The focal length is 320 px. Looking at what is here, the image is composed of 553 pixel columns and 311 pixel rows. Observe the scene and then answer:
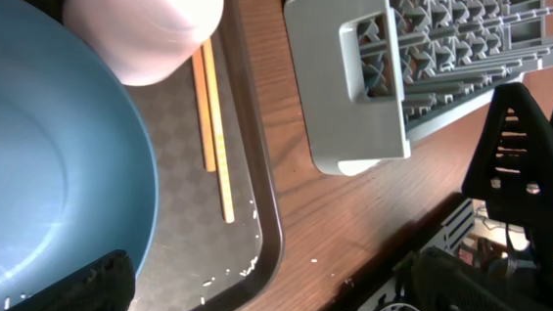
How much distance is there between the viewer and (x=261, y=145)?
10.43 inches

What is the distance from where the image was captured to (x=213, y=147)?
9.85 inches

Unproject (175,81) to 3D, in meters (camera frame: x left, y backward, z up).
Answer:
(0.073, -0.230, 0.054)

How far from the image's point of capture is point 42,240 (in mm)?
187

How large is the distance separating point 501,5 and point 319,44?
18.17 inches

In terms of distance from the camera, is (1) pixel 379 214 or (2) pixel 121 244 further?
(1) pixel 379 214

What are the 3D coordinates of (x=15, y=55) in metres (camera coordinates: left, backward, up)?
(0.133, -0.158, 0.051)

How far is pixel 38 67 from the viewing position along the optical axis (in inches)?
6.42

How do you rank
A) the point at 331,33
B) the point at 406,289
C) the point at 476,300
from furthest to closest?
the point at 406,289, the point at 331,33, the point at 476,300

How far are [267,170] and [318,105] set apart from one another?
0.256ft

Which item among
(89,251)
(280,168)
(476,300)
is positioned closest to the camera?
(476,300)

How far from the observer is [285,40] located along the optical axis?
29.2 centimetres

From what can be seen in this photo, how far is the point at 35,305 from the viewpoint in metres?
0.062

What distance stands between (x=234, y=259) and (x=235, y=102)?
133mm

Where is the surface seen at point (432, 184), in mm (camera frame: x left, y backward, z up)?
(-229, -469, -42)

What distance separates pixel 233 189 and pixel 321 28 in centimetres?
15.2

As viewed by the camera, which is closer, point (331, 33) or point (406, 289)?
point (331, 33)

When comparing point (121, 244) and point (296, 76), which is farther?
point (296, 76)

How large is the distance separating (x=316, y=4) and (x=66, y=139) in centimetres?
20.8

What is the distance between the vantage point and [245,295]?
0.268 metres

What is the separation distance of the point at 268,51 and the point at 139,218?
0.584ft

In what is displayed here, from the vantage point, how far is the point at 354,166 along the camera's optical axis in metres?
0.307

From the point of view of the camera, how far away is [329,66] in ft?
0.880
